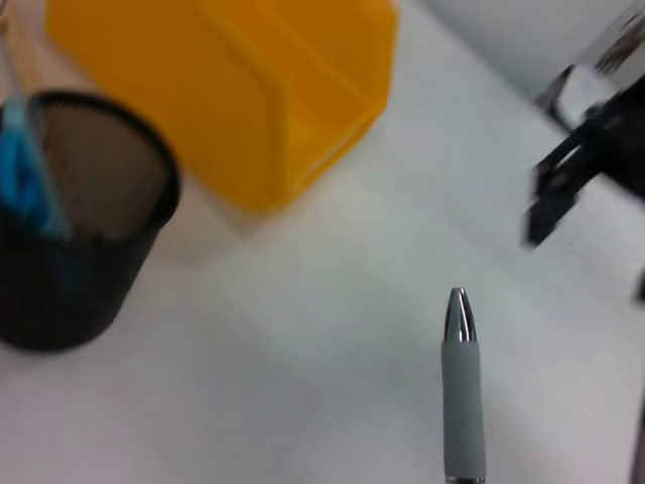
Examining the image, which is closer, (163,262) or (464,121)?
(163,262)

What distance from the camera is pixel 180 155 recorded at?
0.41 metres

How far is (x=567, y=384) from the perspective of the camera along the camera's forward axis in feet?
1.61

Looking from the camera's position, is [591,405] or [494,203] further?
[494,203]

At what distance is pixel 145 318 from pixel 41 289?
94 mm

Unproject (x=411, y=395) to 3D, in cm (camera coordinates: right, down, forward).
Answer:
(6.4, 10.1, 41.1)

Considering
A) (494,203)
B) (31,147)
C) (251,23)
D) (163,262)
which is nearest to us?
(31,147)

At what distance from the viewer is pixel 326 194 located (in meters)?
0.47

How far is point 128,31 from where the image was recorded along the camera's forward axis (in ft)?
1.23

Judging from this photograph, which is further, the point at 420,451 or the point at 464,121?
the point at 464,121

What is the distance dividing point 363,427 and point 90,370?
16.5cm

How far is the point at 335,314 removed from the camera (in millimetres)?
416

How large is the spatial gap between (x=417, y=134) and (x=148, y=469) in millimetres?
386

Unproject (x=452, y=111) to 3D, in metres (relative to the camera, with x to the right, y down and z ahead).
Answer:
(0.138, -0.135, 0.623)

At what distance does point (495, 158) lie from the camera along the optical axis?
61.4cm

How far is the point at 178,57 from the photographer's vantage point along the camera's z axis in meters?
0.36

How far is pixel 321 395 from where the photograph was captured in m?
0.38

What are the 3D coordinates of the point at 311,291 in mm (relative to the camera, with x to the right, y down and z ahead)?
(-3, 32, 416)

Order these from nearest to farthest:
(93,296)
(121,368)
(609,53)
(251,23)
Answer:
(93,296) → (121,368) → (251,23) → (609,53)

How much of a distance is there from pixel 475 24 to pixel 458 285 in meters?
0.38

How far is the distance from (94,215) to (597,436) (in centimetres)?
40.0

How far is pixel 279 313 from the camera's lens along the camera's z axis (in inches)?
15.56

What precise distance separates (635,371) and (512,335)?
0.14m
